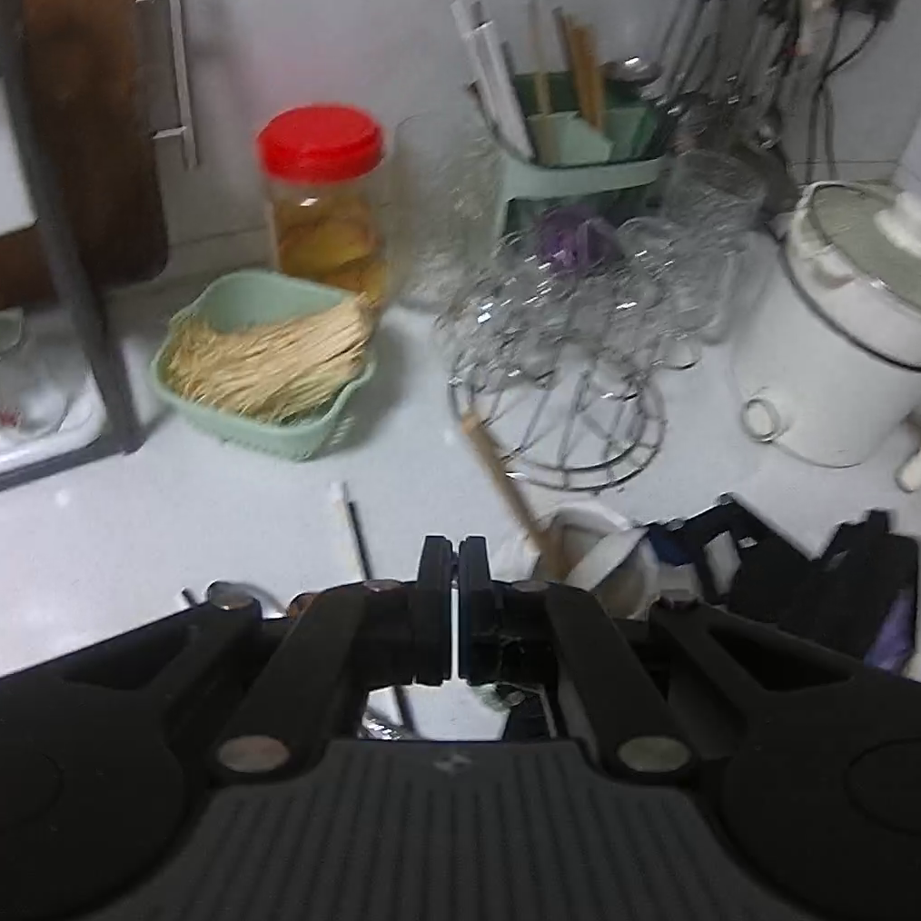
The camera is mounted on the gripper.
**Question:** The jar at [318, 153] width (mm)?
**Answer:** About 80mm, judging by the image.

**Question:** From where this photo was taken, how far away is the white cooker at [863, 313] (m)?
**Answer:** Somewhere near 0.413m.

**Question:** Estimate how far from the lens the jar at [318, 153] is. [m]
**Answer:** Approximately 0.444m.

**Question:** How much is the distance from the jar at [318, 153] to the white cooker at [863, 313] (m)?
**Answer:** Approximately 0.395m.

